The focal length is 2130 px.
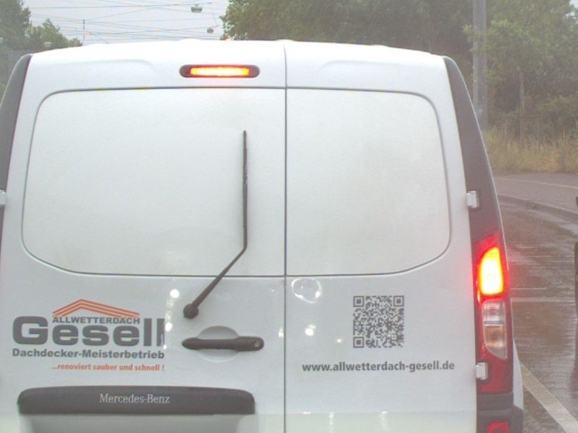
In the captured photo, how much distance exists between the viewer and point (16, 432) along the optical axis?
20.4 feet

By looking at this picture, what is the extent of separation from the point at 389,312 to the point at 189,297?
1.91ft

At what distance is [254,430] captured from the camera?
243 inches

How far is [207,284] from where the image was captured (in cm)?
620

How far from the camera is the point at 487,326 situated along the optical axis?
621cm

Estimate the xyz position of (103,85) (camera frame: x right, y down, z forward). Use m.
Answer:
(-0.54, -0.38, 6.24)

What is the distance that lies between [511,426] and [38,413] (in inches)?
54.4

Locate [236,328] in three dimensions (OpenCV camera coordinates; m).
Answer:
(-0.15, 0.32, 6.19)

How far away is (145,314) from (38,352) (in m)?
0.33

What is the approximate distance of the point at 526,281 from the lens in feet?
20.6

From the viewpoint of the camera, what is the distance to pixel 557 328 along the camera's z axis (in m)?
6.28

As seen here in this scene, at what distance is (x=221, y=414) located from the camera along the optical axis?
6171mm

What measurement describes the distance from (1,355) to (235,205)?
810 millimetres

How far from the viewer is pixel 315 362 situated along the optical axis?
20.3 feet

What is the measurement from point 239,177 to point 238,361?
1.74 feet

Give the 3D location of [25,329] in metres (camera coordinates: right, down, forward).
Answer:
(-0.77, 0.33, 6.23)

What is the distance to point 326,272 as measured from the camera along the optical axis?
244 inches

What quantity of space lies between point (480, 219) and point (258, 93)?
0.75 metres
